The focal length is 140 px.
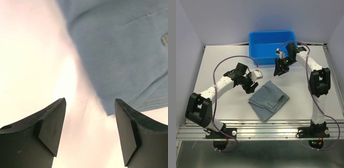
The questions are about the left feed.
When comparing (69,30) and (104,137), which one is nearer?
(69,30)

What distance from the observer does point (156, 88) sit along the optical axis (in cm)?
22.0

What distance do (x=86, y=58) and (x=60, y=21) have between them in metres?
0.068

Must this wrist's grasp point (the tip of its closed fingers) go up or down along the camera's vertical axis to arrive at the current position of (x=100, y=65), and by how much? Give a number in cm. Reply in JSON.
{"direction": "up", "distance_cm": 4.8}

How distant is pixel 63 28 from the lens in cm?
21.3

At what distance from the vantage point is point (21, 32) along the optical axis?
217 millimetres

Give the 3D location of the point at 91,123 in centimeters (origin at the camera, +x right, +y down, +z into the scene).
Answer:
(1.3, 7.2, 24.6)

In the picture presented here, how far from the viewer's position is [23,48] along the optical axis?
22.2 cm

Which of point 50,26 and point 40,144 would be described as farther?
point 50,26

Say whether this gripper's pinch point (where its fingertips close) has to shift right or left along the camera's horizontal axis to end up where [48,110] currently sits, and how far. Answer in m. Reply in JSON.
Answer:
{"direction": "left", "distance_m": 0.034}

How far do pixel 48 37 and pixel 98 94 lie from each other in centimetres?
12.0

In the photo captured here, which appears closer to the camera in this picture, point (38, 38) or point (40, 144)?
point (40, 144)

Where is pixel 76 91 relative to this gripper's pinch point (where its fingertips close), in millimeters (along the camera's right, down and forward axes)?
(-19, -5, 84)

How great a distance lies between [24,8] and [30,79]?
10.8 centimetres

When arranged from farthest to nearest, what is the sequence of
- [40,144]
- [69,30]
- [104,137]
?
1. [104,137]
2. [69,30]
3. [40,144]

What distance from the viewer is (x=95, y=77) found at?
22.4 cm

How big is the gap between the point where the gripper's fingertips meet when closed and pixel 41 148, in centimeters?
7.6

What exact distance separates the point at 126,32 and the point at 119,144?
200 millimetres

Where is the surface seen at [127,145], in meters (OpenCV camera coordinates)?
(0.029, 0.041, 0.088)

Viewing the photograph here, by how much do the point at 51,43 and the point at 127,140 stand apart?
0.183 meters

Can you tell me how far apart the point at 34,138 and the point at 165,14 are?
0.775 ft

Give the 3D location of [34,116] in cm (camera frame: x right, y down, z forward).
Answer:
(-3.4, 2.2, 9.7)

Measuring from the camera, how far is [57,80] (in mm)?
231

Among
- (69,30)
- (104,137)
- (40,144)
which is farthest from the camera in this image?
(104,137)

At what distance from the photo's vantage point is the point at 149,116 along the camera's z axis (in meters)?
0.239

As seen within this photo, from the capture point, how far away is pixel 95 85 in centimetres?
22.6

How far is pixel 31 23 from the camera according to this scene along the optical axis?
0.214 m
